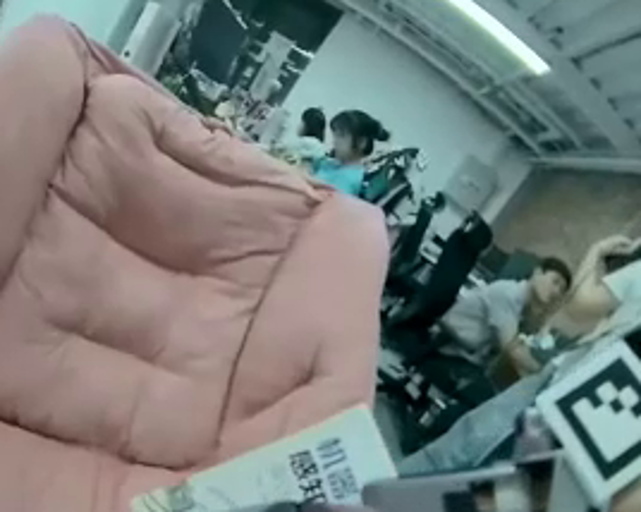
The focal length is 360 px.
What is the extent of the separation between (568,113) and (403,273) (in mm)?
2552

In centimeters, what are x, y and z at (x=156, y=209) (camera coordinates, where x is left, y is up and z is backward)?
(21.3, 6.7, -45.4)

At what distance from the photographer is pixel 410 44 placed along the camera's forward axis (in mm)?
4077

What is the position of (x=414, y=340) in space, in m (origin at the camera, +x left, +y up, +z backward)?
(-0.499, -0.433, -1.839)

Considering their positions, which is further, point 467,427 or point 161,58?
point 161,58

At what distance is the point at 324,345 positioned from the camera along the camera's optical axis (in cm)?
47.1

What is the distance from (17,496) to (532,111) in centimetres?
487.4

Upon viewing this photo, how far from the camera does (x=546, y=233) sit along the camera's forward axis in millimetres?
3486

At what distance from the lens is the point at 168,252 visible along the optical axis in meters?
0.476

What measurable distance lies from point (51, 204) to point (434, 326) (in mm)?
1754

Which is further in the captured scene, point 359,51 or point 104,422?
point 359,51

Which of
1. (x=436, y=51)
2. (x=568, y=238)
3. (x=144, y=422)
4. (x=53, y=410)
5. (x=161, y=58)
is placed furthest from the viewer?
(x=436, y=51)

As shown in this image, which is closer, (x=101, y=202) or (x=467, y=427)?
(x=101, y=202)

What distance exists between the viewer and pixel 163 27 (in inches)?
55.10

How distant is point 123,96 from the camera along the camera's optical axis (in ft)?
1.421

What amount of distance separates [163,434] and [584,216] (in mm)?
3899

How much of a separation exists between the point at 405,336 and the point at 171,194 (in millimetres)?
1648

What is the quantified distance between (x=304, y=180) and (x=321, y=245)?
4.46 inches

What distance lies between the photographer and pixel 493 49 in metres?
3.414

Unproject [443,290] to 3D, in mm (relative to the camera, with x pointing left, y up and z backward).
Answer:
(-648, -170, -1874)

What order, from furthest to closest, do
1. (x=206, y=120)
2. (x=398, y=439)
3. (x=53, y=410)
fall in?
(x=398, y=439)
(x=206, y=120)
(x=53, y=410)

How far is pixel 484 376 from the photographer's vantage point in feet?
5.139

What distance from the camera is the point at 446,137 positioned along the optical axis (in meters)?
4.390
